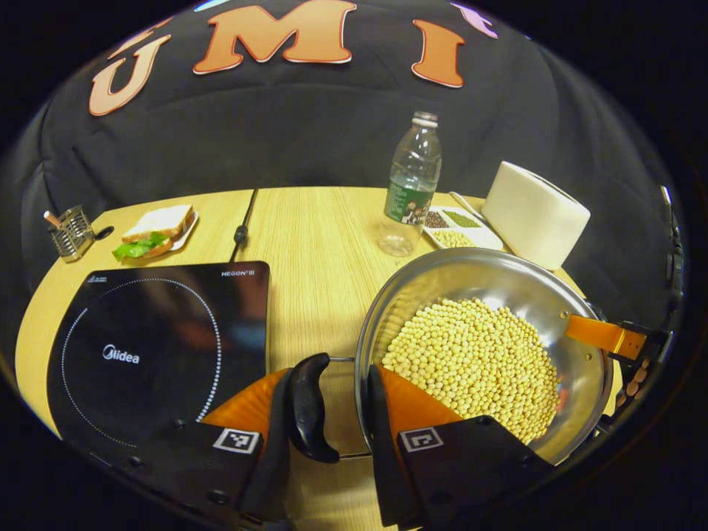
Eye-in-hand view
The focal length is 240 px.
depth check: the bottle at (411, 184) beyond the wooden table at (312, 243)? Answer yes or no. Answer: no
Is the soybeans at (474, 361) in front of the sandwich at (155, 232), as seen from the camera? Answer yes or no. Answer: yes
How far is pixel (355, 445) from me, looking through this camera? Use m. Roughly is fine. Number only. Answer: 0.13
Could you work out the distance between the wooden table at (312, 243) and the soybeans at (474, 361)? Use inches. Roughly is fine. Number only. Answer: 11
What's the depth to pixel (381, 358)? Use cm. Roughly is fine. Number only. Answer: 18
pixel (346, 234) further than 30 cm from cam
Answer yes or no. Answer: yes
